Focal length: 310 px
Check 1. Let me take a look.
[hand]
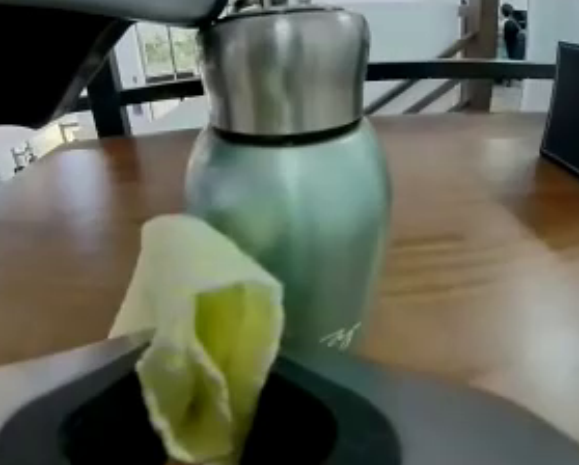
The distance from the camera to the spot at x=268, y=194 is 9 cm.
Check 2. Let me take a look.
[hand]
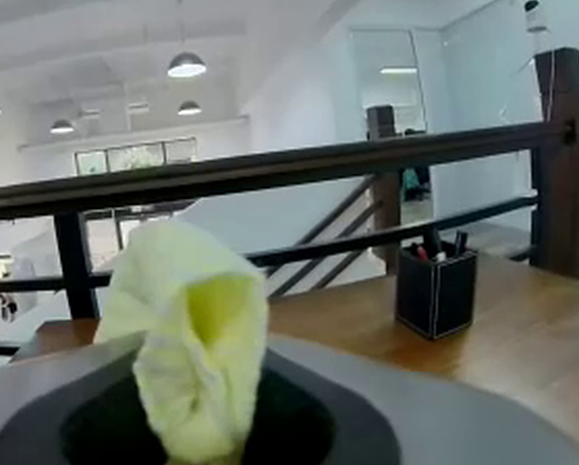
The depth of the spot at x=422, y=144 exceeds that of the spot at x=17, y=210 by 26 cm.
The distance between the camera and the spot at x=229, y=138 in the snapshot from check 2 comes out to 706 cm.
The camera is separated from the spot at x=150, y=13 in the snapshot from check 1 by 6 cm.
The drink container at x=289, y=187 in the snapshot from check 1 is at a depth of 9 cm.
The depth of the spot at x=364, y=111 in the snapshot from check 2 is 369 cm.
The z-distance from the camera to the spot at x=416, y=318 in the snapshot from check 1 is 17 cm.
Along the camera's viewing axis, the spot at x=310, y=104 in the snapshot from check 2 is 395 cm out.
